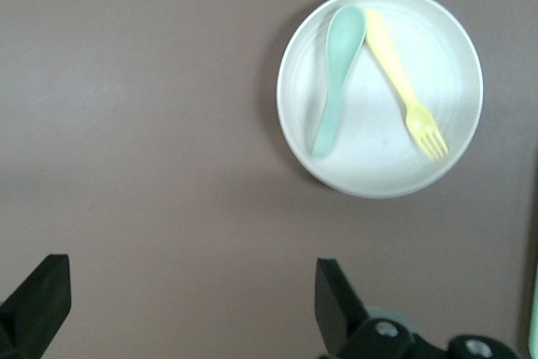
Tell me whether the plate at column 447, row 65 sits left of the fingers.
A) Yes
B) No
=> B) No
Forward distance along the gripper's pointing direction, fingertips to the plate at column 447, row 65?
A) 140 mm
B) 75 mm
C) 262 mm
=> C) 262 mm
